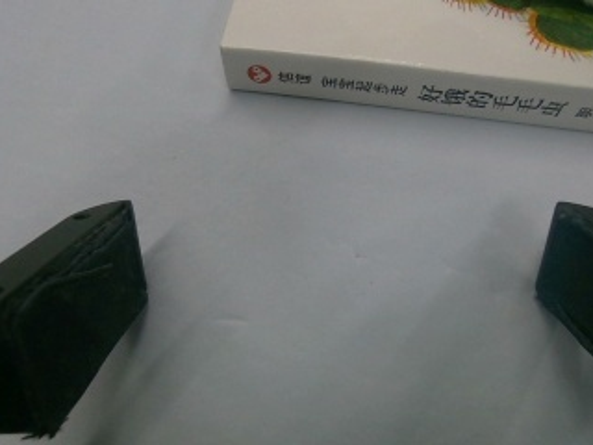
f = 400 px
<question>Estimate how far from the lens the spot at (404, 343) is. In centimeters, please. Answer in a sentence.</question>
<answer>The image puts the spot at (404, 343) at a depth of 9.1 centimeters.</answer>
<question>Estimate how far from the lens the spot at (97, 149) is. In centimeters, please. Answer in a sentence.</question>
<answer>The image puts the spot at (97, 149) at a depth of 11.3 centimeters.</answer>
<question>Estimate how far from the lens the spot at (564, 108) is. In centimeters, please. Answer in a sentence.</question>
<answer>The image puts the spot at (564, 108) at a depth of 10.8 centimeters.</answer>
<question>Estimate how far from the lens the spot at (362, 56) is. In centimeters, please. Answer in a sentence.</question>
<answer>The image puts the spot at (362, 56) at a depth of 10.7 centimeters.</answer>
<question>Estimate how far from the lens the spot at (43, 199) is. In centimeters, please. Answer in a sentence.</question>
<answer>The image puts the spot at (43, 199) at a depth of 10.7 centimeters.</answer>
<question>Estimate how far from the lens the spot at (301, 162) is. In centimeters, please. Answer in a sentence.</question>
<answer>The image puts the spot at (301, 162) at a depth of 11.0 centimeters.</answer>
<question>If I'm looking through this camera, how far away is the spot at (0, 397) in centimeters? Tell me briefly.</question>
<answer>The spot at (0, 397) sits 5.6 centimeters from the camera.</answer>
